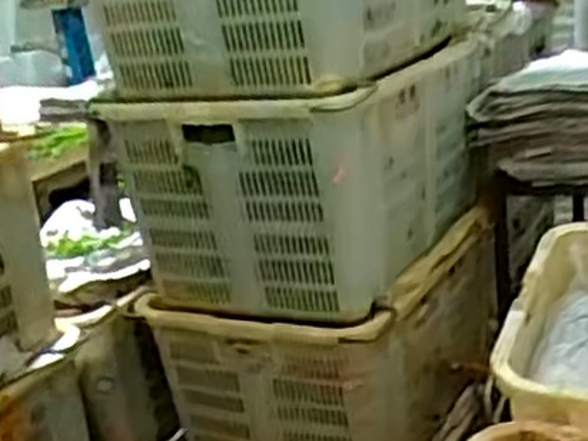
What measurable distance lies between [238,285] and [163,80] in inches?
13.19

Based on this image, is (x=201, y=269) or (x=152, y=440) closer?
(x=201, y=269)

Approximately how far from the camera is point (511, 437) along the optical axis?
3.382 ft

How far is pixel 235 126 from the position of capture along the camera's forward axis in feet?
4.25

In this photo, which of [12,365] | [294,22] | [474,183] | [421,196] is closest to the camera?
[294,22]

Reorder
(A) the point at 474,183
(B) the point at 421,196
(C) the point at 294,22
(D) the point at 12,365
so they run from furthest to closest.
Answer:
1. (A) the point at 474,183
2. (B) the point at 421,196
3. (D) the point at 12,365
4. (C) the point at 294,22

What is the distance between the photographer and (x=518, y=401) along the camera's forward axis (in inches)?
45.39

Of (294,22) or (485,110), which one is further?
(485,110)

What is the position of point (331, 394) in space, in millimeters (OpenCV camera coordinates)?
(58, 272, 1398)

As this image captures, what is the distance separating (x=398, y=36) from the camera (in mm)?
1420

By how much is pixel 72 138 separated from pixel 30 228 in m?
0.97

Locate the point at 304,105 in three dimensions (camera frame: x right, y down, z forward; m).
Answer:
(0.015, -0.155, 1.239)

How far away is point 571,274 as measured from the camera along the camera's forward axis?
54.57 inches

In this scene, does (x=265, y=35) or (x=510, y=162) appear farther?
(x=510, y=162)

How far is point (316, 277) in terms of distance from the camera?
136.6cm

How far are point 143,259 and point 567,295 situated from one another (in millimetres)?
724

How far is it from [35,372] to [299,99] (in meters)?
0.58

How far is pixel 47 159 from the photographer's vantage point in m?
2.31

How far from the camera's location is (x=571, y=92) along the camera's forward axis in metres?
1.63

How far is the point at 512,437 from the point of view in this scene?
103.3 cm

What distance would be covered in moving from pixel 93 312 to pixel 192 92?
0.46m

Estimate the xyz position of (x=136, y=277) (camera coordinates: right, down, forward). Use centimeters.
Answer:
(-27.3, 10.1, 161.5)

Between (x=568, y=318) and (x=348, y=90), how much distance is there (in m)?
0.47
